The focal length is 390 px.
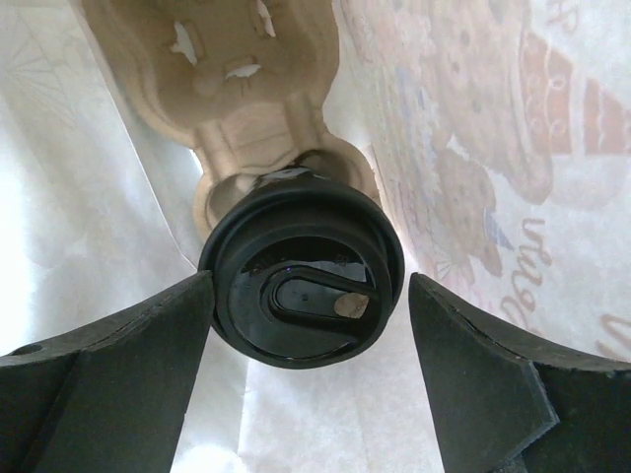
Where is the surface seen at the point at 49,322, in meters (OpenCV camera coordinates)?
(-0.170, 0.055, 0.238)

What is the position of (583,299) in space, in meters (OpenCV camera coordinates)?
(0.082, 0.020, 0.120)

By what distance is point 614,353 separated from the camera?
11.7 cm

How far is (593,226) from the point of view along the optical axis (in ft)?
0.355

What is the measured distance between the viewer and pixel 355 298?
6.45 inches

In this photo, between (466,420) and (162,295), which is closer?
(466,420)

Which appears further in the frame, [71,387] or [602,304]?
[602,304]

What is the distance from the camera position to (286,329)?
0.160 m

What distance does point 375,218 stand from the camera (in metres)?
0.161

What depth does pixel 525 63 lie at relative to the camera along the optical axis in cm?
10.7

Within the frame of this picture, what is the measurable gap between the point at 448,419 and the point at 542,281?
63 mm

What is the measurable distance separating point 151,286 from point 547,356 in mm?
245

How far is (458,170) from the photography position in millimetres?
155

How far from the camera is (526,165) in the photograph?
0.121 m

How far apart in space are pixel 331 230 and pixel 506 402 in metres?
0.089

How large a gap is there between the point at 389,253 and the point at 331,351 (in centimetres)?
4.9

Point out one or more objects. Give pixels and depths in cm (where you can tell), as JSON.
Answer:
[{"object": "pulp cup carrier", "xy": [247, 90]}, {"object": "takeout coffee", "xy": [301, 296], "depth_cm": 15.8}]

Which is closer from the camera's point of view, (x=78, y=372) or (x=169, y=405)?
(x=78, y=372)
